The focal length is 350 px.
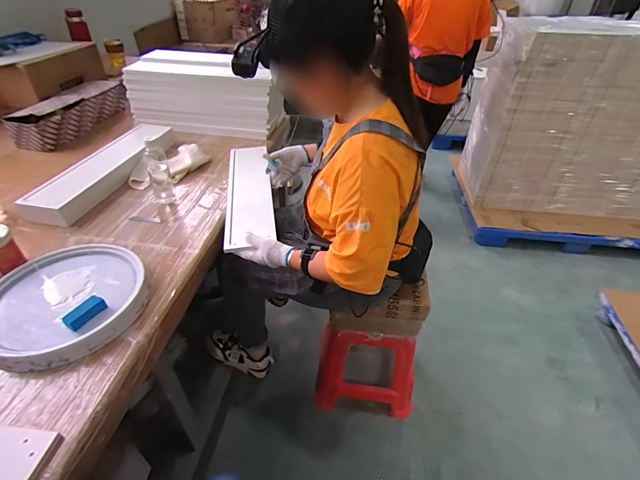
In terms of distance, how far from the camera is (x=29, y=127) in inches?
41.62

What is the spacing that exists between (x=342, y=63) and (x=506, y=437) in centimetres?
139.6

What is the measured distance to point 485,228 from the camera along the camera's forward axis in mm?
2202

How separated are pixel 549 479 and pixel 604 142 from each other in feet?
6.137

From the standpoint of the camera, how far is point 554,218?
2.285 metres

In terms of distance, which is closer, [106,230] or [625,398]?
[106,230]

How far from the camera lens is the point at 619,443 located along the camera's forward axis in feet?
4.216

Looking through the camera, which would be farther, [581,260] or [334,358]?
[581,260]

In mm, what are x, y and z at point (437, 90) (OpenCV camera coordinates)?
(674, -861, 2013)

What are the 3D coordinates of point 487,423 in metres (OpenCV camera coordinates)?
(0.634, 0.696, 1.328)

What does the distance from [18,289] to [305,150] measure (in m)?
0.794

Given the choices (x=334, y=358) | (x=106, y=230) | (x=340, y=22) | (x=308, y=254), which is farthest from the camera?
(x=334, y=358)

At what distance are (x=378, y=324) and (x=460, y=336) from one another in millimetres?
786

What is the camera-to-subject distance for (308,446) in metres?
1.256

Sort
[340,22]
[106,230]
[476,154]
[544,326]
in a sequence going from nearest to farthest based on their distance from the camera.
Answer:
[340,22]
[106,230]
[544,326]
[476,154]

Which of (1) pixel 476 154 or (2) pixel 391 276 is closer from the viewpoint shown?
(2) pixel 391 276

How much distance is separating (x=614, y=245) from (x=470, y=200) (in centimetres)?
86.5

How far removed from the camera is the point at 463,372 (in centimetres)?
150.2

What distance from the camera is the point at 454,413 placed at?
4.402ft

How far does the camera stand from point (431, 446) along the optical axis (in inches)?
49.81

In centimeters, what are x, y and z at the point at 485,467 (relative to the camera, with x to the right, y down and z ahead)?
(57.8, 79.4, 122.4)

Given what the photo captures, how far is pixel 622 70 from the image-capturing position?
1779 mm

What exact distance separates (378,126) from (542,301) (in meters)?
1.729
